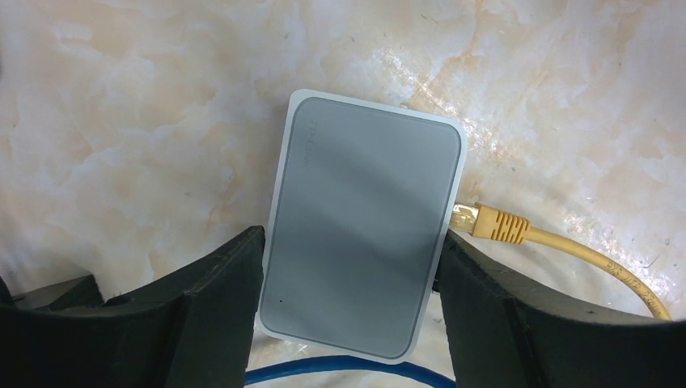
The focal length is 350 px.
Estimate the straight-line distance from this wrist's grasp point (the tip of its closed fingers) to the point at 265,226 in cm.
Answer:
4.1

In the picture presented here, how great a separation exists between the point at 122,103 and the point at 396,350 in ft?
0.511

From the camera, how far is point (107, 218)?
0.502ft

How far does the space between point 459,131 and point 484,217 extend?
0.037m

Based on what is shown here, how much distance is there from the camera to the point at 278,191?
13.4cm

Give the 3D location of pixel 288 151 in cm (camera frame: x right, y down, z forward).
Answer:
(-2.3, -1.6, 13.1)

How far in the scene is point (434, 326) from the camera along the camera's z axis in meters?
0.184

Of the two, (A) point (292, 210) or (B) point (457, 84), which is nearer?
(A) point (292, 210)

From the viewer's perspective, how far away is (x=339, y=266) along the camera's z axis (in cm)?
13.9

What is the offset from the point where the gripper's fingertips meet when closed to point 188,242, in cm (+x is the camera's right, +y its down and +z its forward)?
(-7.3, 0.3, 1.0)

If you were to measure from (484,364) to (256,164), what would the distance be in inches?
4.64

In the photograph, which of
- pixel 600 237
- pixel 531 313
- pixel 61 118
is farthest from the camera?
pixel 600 237

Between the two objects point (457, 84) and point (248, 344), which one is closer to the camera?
point (248, 344)

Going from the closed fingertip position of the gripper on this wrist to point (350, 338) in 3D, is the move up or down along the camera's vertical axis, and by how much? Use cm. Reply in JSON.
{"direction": "down", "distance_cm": 4.1}

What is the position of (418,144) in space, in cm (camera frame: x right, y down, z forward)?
(2.6, -1.8, 12.8)

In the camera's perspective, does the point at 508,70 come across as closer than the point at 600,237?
Yes

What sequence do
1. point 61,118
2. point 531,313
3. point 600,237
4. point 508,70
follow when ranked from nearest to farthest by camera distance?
1. point 531,313
2. point 61,118
3. point 508,70
4. point 600,237

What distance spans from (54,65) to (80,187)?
0.166ft

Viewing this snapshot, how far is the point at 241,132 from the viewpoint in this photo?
0.155 metres

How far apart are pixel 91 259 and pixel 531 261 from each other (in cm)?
21.5

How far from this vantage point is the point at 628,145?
0.182m

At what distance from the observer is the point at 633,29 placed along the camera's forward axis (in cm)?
17.2

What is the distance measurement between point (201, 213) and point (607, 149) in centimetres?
20.5

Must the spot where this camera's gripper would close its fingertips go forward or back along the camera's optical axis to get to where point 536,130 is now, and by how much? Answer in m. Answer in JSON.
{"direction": "forward", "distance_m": 0.024}

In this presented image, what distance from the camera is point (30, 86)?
0.141 meters

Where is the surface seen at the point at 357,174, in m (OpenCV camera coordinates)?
(0.003, -0.007, 0.131)

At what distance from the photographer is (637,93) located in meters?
0.178
